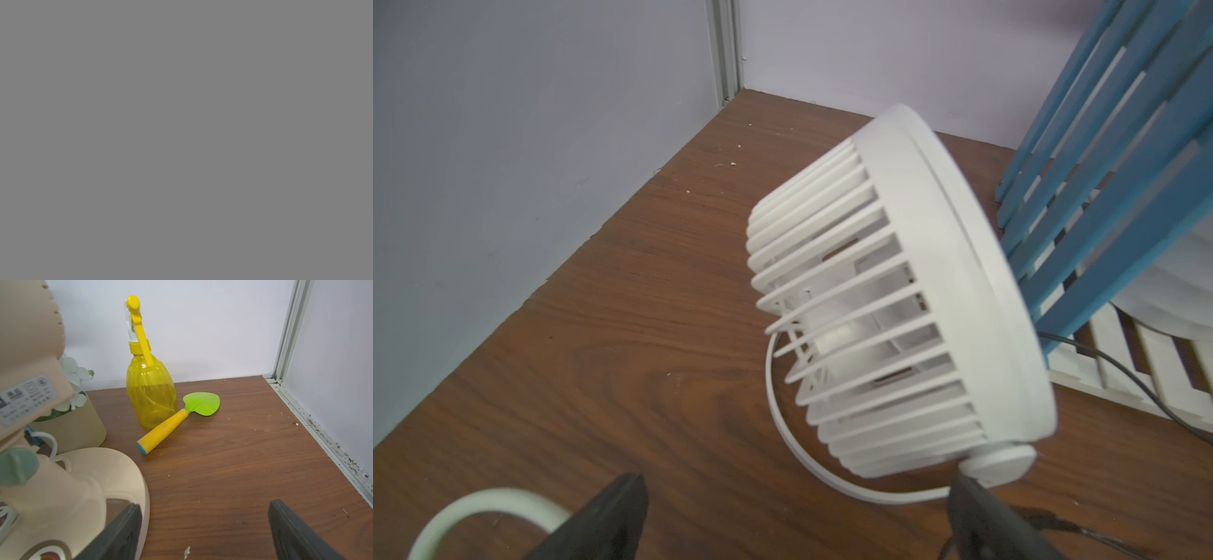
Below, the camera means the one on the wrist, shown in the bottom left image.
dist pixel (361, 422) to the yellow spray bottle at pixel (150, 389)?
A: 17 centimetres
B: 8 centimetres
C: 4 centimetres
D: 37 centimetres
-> D
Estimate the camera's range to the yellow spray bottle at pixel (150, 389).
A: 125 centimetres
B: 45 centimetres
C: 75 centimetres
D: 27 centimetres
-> D
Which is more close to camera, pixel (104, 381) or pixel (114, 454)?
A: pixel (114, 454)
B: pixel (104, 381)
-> A
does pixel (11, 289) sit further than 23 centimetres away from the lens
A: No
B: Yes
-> A
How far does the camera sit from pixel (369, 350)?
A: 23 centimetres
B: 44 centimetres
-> A
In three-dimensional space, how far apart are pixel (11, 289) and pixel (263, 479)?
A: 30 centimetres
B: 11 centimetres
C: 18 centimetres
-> A
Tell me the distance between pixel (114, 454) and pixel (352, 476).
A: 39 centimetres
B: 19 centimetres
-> A
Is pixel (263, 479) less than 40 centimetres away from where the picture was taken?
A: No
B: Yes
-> B
